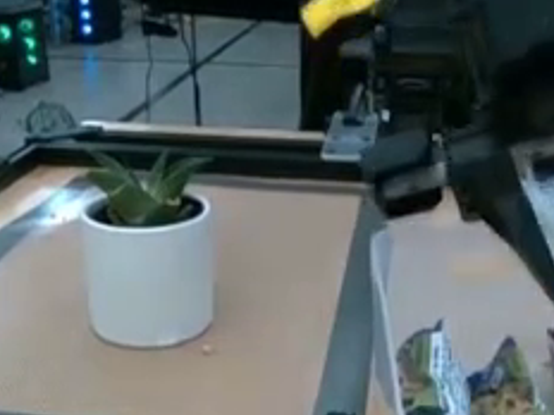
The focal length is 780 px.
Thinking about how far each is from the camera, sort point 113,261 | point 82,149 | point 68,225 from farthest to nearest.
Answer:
1. point 82,149
2. point 68,225
3. point 113,261

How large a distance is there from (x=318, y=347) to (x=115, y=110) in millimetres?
3758

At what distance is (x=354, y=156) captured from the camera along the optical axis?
2.481ft

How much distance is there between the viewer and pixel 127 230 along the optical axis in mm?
422

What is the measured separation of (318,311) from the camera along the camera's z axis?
0.492 metres

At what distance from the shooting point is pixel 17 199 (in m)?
0.690

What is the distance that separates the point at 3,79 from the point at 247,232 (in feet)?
14.327

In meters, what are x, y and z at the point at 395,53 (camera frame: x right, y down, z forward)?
(0.104, -0.132, 0.690)

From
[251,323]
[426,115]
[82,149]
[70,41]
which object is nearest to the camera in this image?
[251,323]

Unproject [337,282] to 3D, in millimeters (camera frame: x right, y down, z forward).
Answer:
(43, 53, 535)

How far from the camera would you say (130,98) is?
14.133 ft

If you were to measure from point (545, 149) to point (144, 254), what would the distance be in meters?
0.215

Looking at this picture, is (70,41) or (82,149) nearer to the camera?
(82,149)

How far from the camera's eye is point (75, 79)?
4.793 meters

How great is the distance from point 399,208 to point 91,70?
486.2 centimetres

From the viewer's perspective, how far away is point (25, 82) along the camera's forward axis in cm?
467.2

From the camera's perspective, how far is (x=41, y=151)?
787mm

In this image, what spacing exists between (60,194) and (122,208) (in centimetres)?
27.0

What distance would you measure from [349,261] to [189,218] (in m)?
0.153

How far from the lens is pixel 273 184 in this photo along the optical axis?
734mm

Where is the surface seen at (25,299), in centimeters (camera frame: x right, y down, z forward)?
(-16.5, 6.1, 50.8)

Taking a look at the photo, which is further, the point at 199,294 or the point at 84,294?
the point at 84,294

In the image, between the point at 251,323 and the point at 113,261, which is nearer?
the point at 113,261
